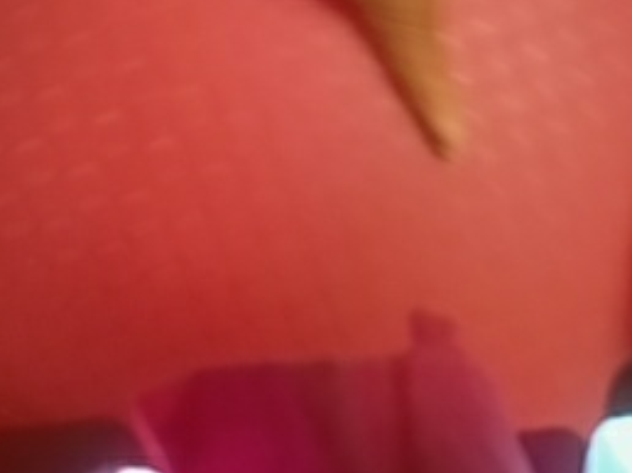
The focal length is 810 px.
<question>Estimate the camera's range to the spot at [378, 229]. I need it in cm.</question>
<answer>approx. 17.2 centimetres</answer>
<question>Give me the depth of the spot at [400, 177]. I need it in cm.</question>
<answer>approx. 17.1 centimetres</answer>
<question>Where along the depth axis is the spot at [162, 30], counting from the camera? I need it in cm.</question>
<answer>approx. 16.4 centimetres</answer>
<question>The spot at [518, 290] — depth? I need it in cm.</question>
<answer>approx. 17.5 centimetres</answer>
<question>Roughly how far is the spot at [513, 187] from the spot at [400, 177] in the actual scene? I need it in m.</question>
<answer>approx. 0.025 metres</answer>
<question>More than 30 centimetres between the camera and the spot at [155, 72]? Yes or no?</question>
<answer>no</answer>
